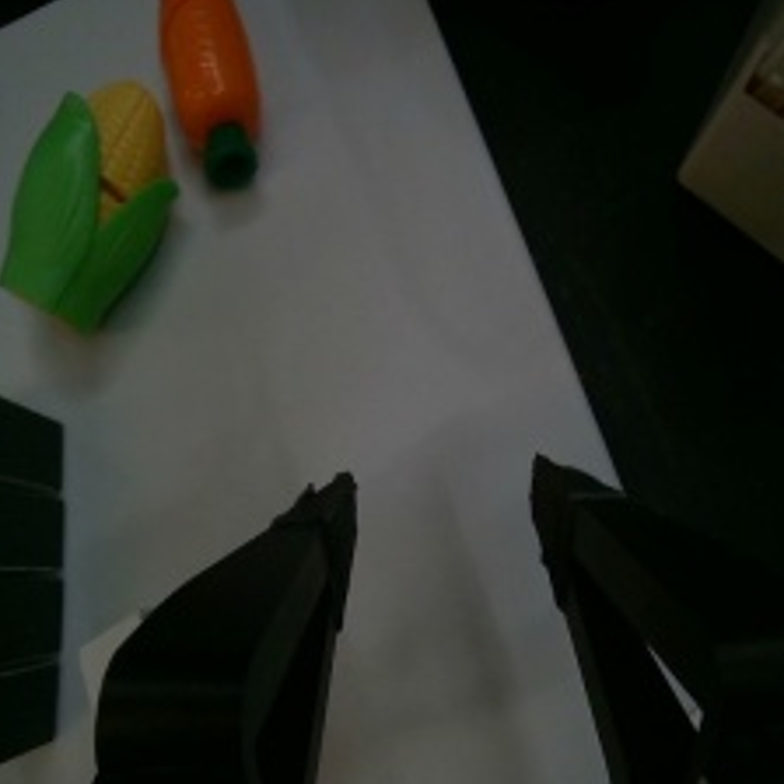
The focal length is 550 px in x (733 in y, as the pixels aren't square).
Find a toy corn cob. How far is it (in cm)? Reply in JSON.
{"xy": [75, 208], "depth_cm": 19.4}
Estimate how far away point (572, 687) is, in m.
0.194
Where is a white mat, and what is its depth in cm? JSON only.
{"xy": [323, 330], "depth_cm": 22.3}
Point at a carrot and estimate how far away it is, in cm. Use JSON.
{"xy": [208, 57], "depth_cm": 21.3}
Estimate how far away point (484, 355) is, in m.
0.219
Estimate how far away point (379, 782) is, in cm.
19.0
